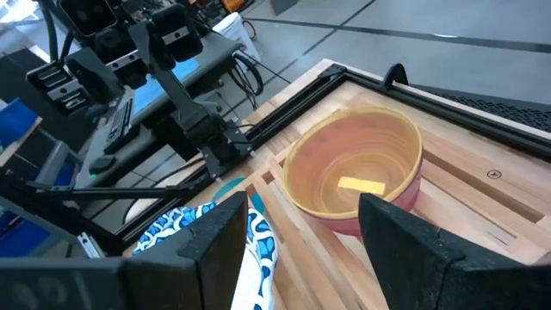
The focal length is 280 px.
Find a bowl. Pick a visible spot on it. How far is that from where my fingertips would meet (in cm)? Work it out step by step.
Where the fingertips would meet: pixel (307, 204), depth: about 10.9 cm
Bowl: pixel (355, 156), depth: about 28.4 cm
Ahead = object depth - fingertip depth = 28.4 - 10.9 = 17.5 cm
Right of the fingertips: about 6.6 cm
Down from the fingertips: about -1.9 cm
Distance = sqrt(ahead^2 + right^2 + down^2) = sqrt(17.5^2 + 6.6^2 + (-1.9)^2) = 18.8 cm
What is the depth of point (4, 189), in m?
0.502
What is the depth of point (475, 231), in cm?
20.2
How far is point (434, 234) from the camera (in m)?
0.070
